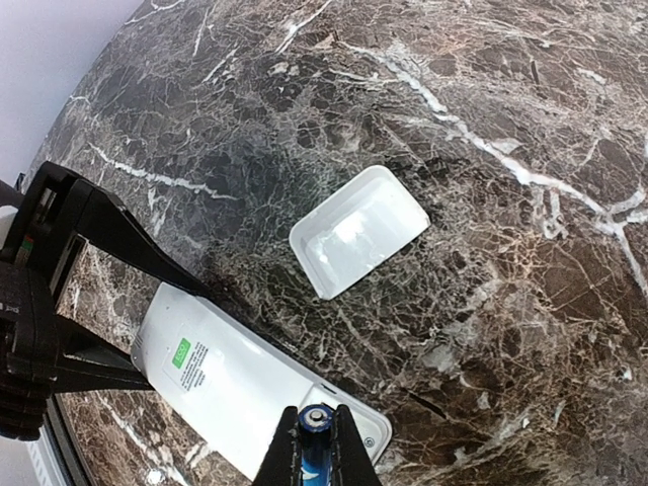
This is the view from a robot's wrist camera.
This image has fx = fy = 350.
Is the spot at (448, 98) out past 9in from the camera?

nope

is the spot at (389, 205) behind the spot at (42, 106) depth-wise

nope

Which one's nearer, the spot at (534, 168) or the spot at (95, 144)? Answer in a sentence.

The spot at (534, 168) is closest.

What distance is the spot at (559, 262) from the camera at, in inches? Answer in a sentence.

It's 4.4in away.

